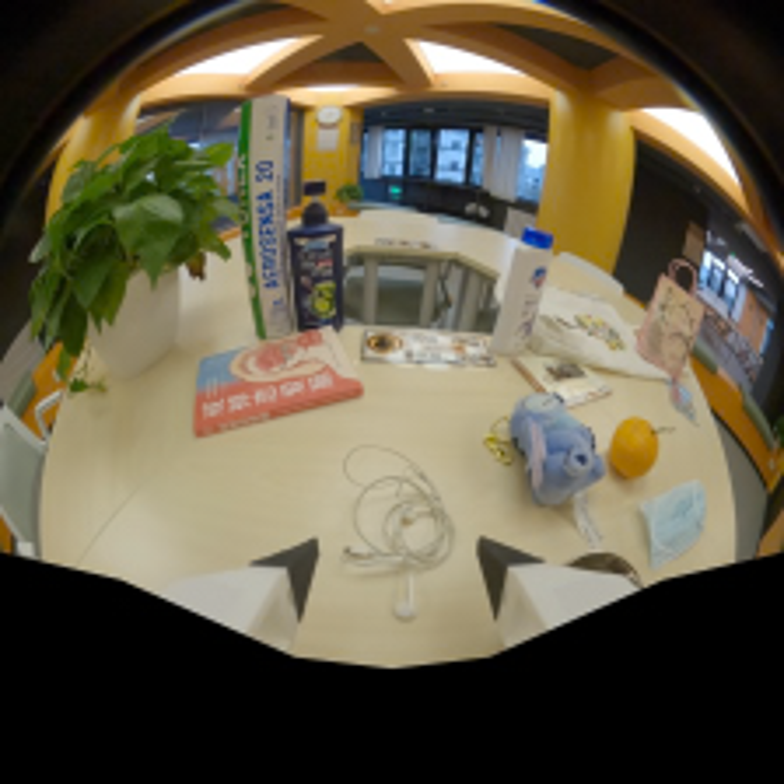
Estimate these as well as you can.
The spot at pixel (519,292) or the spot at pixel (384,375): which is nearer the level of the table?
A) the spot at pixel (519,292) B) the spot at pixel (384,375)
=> B
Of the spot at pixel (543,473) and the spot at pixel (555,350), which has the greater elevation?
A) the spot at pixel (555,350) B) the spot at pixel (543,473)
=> B
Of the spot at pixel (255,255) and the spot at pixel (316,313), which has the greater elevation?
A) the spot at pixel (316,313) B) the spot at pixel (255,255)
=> B
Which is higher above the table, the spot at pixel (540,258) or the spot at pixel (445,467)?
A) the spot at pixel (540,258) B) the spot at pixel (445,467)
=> A
